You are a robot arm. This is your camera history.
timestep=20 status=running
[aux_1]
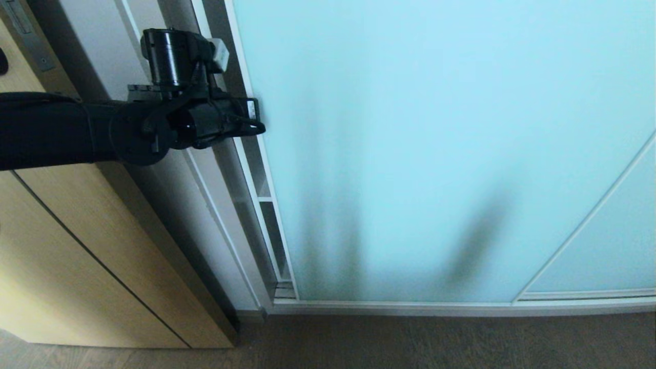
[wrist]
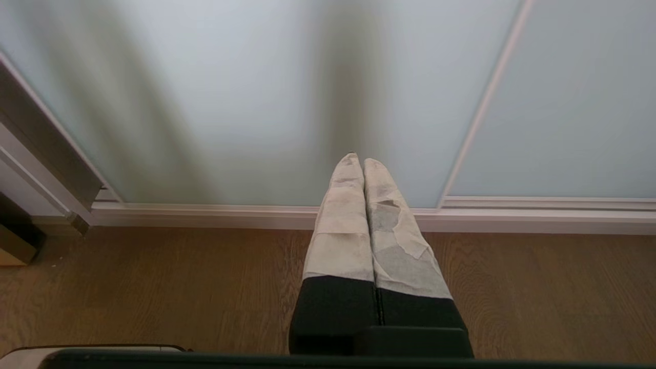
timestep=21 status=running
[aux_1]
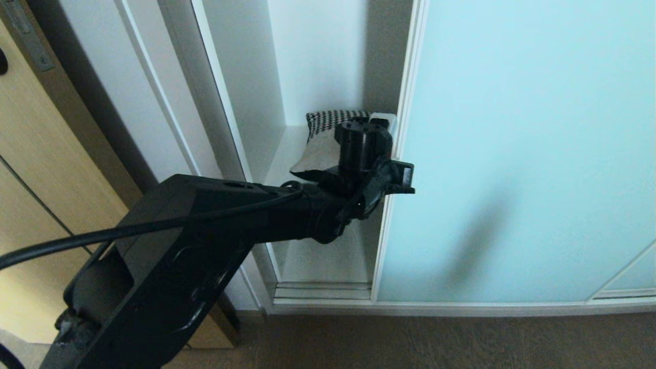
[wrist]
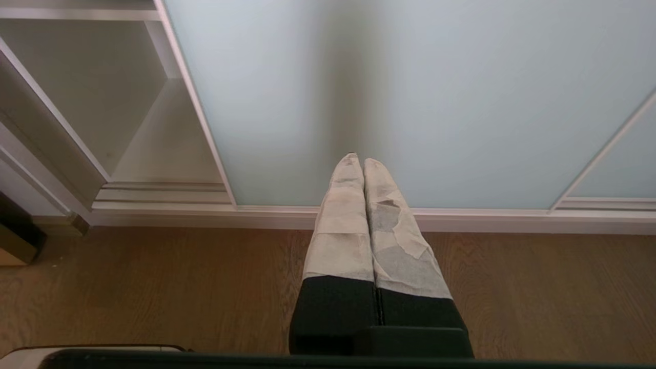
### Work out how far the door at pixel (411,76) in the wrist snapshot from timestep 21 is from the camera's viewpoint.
23.3 inches

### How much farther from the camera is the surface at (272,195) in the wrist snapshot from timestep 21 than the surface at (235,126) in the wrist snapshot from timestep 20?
7.3 inches

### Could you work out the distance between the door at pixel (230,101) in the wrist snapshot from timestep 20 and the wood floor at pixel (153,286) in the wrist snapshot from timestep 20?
21.1 inches

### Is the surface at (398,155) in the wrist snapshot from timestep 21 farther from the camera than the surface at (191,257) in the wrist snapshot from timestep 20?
no

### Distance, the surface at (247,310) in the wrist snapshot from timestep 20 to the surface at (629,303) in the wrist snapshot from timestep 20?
39.7 inches

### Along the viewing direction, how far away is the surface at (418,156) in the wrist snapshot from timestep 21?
29.7 inches

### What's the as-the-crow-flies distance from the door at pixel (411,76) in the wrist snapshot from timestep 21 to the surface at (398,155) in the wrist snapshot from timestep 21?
8.0 inches

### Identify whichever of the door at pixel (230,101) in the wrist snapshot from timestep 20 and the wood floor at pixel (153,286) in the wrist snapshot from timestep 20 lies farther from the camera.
the wood floor

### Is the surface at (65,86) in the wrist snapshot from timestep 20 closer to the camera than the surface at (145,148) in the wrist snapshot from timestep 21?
yes

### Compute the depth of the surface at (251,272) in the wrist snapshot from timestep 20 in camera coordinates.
34.5 inches

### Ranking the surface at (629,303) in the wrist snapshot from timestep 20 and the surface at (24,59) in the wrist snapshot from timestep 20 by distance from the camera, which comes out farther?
the surface at (629,303) in the wrist snapshot from timestep 20

